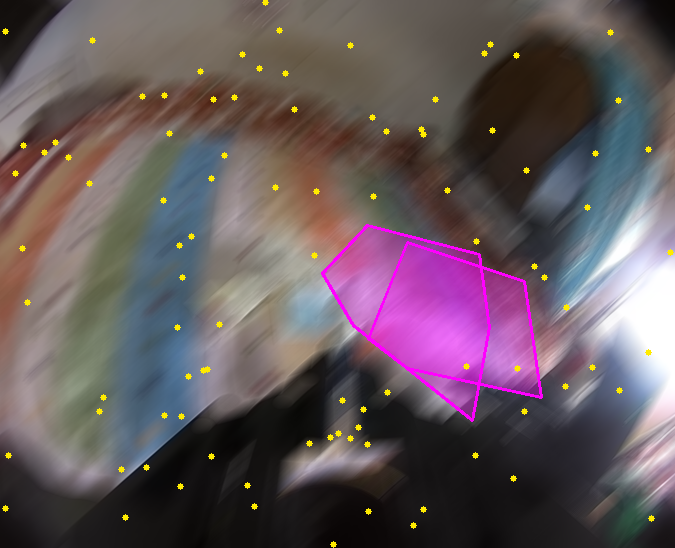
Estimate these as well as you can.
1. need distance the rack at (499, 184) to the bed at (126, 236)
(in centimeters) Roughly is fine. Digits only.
136
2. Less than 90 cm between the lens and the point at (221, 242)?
Yes.
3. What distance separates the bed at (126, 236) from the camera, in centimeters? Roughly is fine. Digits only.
33
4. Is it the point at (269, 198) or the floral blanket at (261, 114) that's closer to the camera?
point at (269, 198)
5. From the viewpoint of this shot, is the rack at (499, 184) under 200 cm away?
Yes.
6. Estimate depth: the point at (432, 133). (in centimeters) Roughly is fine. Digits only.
119
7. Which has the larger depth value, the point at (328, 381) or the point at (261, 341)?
point at (261, 341)
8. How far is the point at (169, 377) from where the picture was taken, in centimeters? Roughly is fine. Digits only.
24
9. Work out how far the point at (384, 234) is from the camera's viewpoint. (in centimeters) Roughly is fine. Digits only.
63
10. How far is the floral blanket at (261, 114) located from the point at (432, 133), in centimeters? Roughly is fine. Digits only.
90
